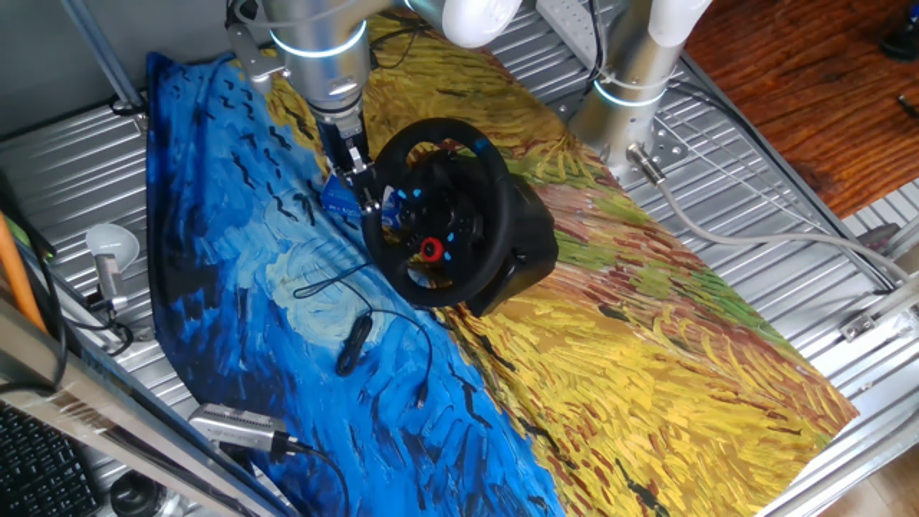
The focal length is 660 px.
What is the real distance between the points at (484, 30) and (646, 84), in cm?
47.9
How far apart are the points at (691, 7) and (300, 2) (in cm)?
55.5
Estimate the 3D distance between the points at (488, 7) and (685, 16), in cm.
42.3
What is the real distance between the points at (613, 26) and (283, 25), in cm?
55.2
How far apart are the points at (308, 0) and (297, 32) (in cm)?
4.2
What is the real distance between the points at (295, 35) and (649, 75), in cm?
58.4
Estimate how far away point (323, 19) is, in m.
0.635
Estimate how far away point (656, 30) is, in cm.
93.0
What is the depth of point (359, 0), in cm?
66.1
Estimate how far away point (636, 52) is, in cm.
98.0
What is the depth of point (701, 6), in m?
0.914
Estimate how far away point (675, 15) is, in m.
0.896
